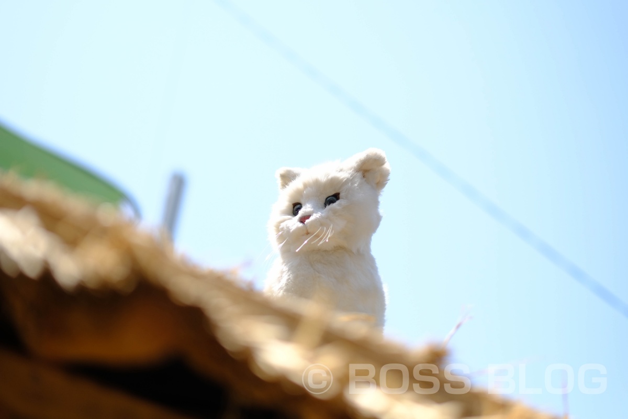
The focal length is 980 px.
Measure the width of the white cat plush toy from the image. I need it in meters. My estimate is 0.14 meters.
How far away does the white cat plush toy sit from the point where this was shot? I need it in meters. 1.36 meters or so.
